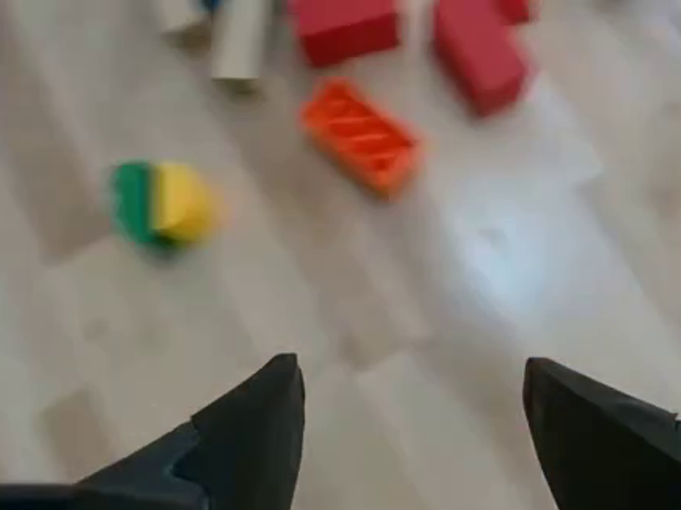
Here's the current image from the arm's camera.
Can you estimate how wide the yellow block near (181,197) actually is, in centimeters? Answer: 3.1 cm
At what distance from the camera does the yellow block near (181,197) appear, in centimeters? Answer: 27.5 cm
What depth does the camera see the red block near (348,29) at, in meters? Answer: 0.282 m
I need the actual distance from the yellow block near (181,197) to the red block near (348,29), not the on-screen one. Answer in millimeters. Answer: 129 mm
